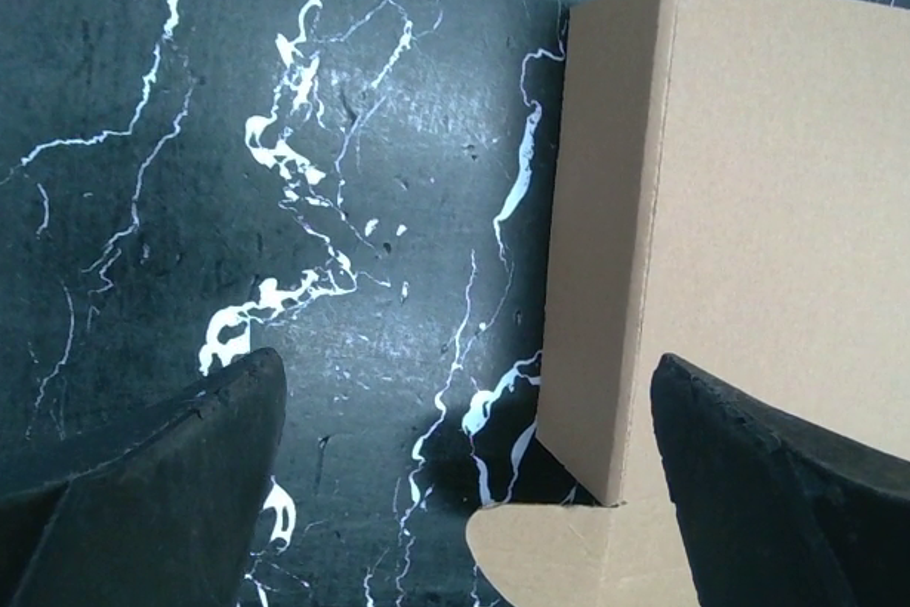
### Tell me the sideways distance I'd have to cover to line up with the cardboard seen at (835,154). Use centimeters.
About 13.3 centimeters right, I think.

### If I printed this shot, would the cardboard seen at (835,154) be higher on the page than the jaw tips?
Yes.

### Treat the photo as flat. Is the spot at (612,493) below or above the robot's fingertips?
The spot at (612,493) appears below the robot's fingertips in the photo.

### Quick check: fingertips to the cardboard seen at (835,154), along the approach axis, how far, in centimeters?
Around 10.2 centimeters forward.

